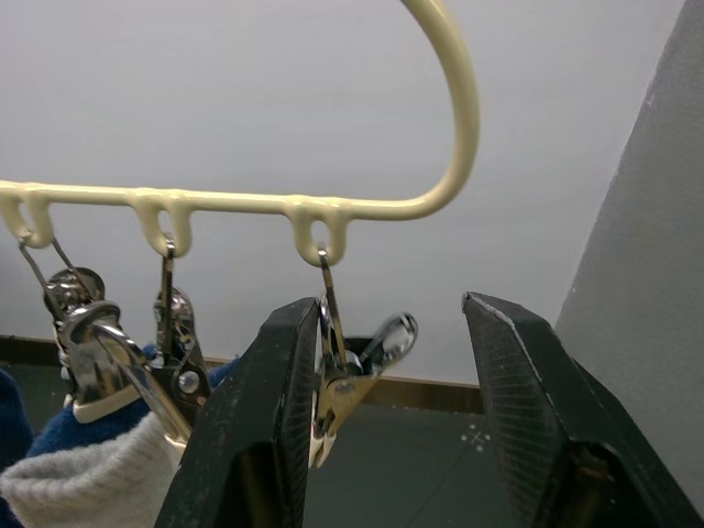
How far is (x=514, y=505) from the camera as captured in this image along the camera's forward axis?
75 millimetres

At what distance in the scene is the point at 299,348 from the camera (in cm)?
7.8

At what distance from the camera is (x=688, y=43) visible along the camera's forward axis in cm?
61.8

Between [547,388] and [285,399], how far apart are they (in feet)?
0.13

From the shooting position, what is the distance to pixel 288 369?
0.235 ft

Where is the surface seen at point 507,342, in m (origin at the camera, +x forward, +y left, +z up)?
(0.080, -0.029, -0.015)

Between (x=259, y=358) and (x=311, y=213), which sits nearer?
(x=259, y=358)

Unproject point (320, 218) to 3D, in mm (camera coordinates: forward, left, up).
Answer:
(147, 10, 15)

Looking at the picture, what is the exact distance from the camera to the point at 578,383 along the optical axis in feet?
0.22

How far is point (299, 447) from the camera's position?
0.241ft

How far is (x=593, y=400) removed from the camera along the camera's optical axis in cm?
6.4

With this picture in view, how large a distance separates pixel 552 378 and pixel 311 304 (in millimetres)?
50

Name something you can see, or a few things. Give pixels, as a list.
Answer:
- empty end clip [353, 369]

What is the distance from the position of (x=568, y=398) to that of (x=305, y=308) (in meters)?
0.05

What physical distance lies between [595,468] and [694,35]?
2.589 feet

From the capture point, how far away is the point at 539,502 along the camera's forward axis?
67 mm
